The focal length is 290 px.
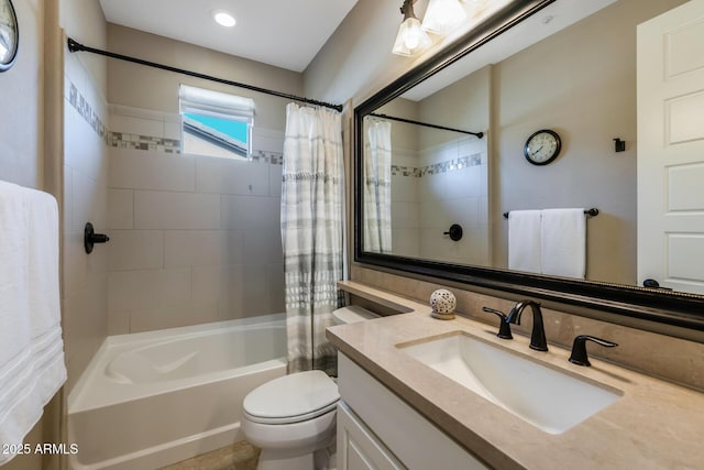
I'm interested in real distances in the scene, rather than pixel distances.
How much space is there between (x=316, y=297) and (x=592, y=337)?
1.43m

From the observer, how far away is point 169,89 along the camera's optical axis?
219 centimetres

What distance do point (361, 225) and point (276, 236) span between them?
0.99m

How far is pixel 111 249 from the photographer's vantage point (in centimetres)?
202

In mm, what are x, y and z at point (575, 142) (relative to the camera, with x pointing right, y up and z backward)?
(688, 284, -883)

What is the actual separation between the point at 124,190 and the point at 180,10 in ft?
4.18

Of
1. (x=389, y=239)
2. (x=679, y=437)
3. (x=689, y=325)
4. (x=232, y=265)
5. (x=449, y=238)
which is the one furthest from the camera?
(x=232, y=265)

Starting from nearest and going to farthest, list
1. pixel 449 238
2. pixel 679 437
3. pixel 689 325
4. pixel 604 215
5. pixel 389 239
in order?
pixel 679 437, pixel 689 325, pixel 604 215, pixel 449 238, pixel 389 239

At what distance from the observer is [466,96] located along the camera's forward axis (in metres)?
1.24

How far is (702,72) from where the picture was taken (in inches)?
25.3

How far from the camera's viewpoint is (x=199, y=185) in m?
2.28

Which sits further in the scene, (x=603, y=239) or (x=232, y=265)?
(x=232, y=265)

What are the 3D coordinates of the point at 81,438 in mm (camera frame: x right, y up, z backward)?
(-1246, -939, -1325)

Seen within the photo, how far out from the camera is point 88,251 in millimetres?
1593

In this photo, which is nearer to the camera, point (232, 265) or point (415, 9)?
point (415, 9)

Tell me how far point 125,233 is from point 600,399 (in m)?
2.62

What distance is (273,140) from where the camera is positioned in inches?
99.8

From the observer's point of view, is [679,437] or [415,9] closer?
[679,437]

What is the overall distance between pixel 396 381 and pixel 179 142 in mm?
2351

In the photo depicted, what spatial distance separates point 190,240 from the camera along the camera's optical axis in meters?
2.26

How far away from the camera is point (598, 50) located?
0.82 m

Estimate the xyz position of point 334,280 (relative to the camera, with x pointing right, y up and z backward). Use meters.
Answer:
(-0.11, -0.30, -1.92)

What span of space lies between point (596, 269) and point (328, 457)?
1399 mm
